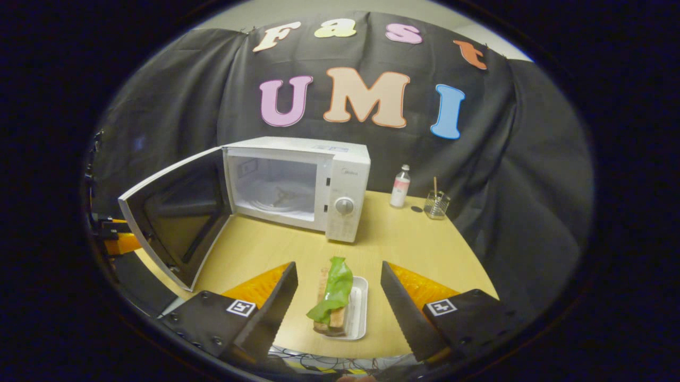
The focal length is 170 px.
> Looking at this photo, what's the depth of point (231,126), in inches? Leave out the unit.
27.0
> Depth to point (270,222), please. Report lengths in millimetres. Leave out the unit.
483
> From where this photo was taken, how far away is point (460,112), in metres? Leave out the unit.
0.557
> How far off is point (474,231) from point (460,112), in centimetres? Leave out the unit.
77.2
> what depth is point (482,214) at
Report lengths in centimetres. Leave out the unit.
73.2
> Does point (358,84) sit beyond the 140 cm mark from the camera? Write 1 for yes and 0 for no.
0
